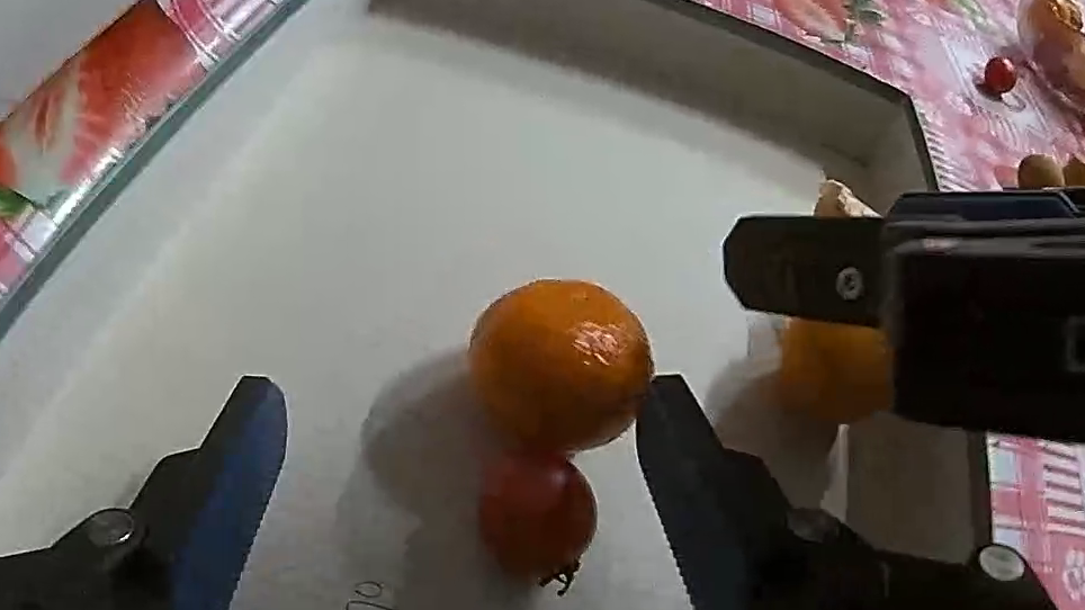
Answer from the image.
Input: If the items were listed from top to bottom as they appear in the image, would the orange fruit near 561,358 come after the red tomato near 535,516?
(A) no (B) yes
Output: (A) no
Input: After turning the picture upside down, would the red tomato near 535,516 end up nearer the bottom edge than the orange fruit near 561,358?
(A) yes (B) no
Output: (B) no
